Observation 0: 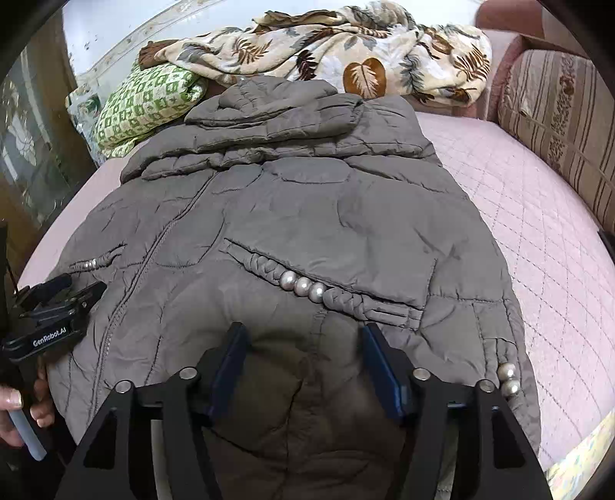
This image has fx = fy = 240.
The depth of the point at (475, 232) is 0.133 m.
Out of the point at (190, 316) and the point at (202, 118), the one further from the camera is the point at (202, 118).
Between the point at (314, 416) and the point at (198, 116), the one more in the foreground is the point at (314, 416).
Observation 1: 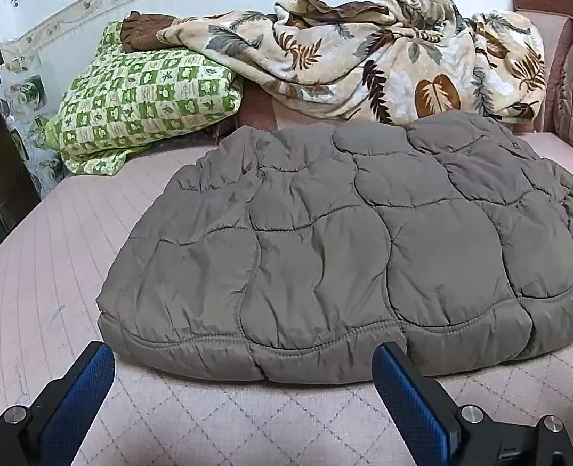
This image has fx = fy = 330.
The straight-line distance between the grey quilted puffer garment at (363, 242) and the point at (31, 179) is 1.131 m.
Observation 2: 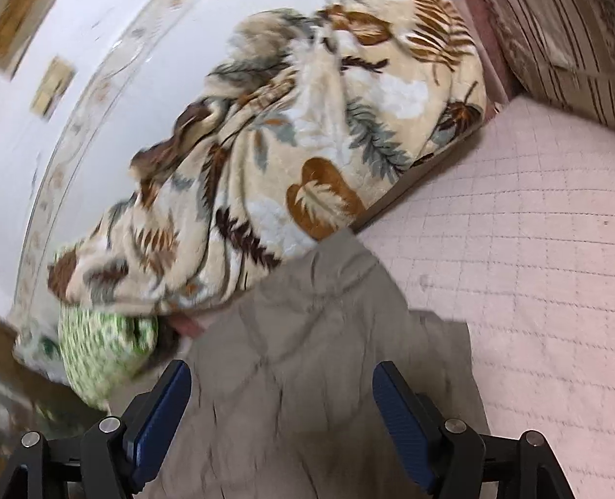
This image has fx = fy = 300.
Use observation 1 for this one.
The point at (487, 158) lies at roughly 0.284 m from the camera.
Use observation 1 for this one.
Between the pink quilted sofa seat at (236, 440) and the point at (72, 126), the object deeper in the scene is the point at (72, 126).
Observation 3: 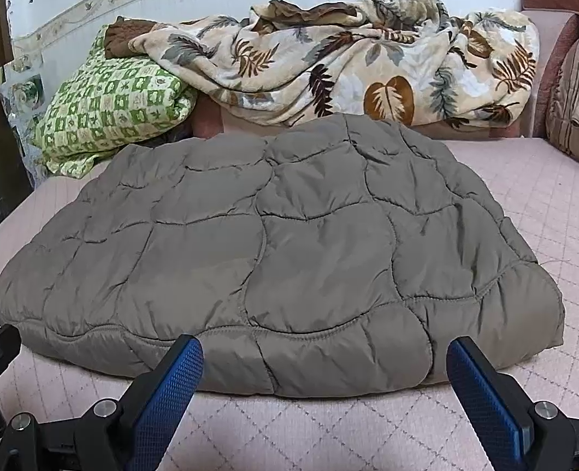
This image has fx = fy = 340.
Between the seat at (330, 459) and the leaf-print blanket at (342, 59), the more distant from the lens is the leaf-print blanket.
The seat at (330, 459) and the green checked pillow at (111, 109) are 0.790 m apart.
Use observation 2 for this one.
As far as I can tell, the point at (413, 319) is 0.220 m from the camera.
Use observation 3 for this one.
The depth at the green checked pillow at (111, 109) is 0.667 m.
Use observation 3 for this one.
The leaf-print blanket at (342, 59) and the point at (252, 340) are 0.654 m apart.
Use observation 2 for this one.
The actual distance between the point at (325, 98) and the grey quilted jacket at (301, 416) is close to 0.394 m.
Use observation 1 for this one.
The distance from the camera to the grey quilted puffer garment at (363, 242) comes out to 0.222 m.
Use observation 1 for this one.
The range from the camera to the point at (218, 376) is 0.211 m.
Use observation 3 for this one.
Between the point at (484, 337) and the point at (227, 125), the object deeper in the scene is the point at (227, 125).
